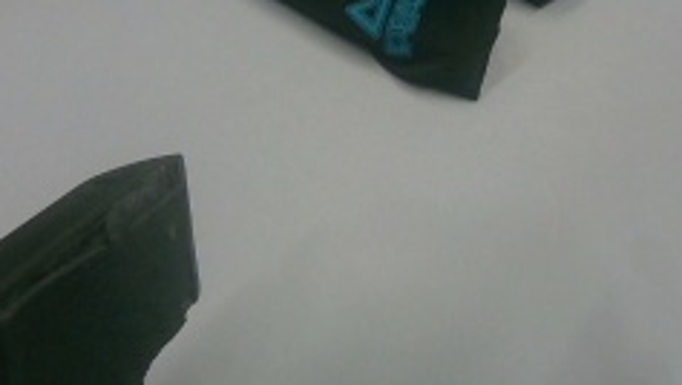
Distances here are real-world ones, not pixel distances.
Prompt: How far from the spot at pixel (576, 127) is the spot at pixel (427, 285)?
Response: ~8.9 centimetres

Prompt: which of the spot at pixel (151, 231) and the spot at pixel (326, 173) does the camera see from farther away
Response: the spot at pixel (326, 173)

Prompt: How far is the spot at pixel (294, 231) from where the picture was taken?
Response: ~19.4 centimetres

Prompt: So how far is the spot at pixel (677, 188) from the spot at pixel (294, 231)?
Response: ~12.7 centimetres

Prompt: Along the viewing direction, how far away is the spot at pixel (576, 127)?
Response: ~21.8 centimetres

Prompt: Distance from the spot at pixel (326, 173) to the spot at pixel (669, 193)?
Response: ~11.4 centimetres

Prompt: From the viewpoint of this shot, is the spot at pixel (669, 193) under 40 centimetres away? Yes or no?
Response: yes

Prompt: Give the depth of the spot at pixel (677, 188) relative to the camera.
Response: ~19.5 centimetres

